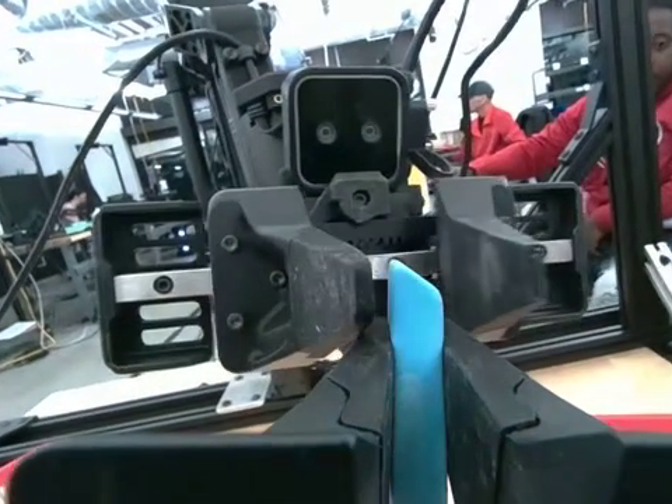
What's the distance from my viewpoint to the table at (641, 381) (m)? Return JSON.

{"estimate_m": 0.380}

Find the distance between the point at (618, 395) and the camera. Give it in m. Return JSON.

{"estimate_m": 0.371}

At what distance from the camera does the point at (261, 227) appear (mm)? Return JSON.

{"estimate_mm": 138}

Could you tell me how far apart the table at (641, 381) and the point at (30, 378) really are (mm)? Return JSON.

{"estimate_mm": 3709}

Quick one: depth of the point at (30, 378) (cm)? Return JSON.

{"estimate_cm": 316.6}

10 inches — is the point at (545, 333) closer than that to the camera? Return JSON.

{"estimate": false}

